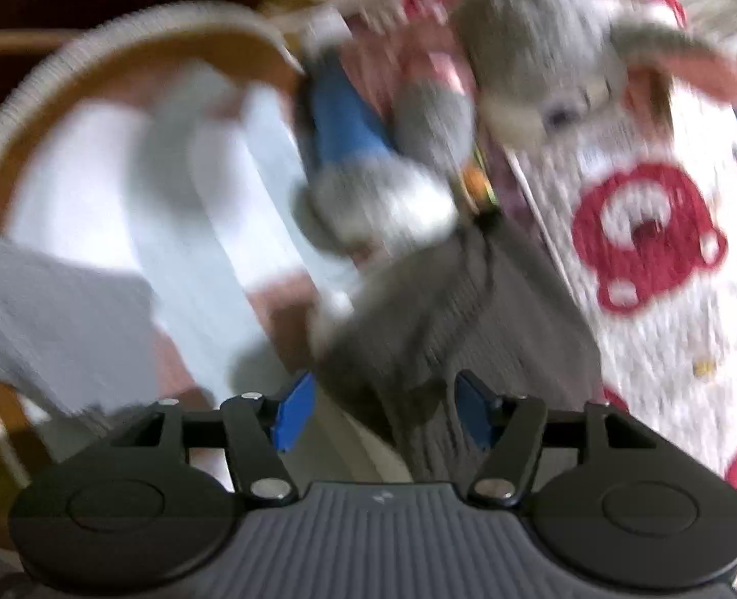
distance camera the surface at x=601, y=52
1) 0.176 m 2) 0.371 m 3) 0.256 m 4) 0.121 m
3
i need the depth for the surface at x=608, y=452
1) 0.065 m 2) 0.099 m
1
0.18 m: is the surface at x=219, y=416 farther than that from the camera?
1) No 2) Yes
1
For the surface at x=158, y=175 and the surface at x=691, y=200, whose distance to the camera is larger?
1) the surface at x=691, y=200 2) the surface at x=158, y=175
1
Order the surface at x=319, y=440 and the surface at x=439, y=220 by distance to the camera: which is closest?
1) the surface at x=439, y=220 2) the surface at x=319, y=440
2
